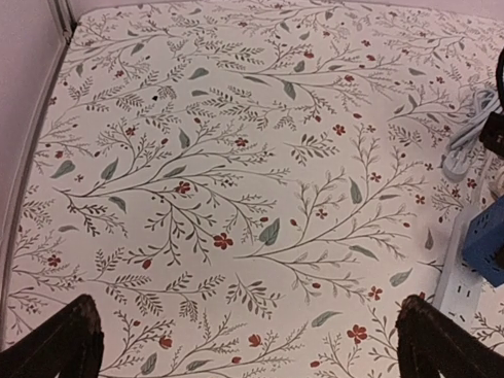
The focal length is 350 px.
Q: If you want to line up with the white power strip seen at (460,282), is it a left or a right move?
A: right
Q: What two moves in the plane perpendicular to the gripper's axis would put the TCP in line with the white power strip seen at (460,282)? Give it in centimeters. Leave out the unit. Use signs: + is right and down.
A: 21.6, 16.8
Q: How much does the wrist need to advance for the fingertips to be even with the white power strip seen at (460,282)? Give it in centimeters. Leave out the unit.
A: 14.4
